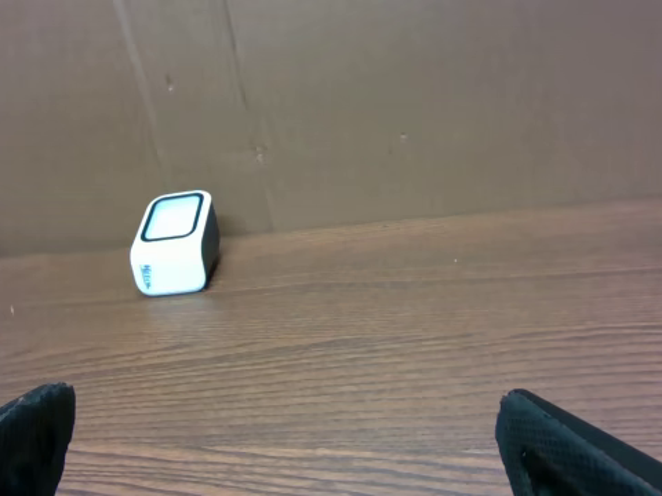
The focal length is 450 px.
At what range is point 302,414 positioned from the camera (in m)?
0.339

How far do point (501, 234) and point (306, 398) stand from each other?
0.334 metres

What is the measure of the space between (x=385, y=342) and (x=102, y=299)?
1.190 ft

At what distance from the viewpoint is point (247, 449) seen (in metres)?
0.314

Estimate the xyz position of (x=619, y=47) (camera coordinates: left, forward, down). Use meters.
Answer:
(-0.318, 0.526, -0.223)

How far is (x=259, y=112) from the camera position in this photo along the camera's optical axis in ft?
1.939

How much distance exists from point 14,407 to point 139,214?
0.656 metres

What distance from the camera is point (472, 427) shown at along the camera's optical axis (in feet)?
1.028

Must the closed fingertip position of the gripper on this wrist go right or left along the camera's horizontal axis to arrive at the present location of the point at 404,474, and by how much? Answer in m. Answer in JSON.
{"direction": "right", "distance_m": 0.056}

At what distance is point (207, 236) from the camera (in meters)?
0.543

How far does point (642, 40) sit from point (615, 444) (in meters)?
0.596

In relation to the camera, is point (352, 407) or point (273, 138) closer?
point (352, 407)

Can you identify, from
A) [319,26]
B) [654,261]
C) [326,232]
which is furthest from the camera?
[326,232]

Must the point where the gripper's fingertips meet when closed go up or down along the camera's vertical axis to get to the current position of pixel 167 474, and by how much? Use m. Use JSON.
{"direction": "down", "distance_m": 0.124}

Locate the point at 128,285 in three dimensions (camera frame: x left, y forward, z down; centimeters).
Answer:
(26.6, 56.6, 5.0)

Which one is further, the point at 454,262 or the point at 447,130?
the point at 447,130

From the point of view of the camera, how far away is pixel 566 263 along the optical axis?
48.4 cm

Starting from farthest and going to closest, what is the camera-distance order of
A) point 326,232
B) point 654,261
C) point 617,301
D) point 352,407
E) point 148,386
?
point 326,232
point 654,261
point 617,301
point 148,386
point 352,407

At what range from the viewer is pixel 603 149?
57.7 centimetres

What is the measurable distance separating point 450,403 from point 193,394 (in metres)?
0.205

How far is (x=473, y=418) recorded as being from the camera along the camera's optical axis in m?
0.320

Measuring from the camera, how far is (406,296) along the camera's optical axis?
46.7 cm

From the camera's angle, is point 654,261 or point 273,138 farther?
point 273,138

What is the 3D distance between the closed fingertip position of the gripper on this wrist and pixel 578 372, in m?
0.324

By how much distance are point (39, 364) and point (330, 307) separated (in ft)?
1.005

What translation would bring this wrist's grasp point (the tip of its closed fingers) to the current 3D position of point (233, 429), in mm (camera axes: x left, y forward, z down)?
(64, 238, 103)

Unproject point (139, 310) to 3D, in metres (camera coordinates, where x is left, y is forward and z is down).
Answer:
(0.224, 0.504, 0.074)
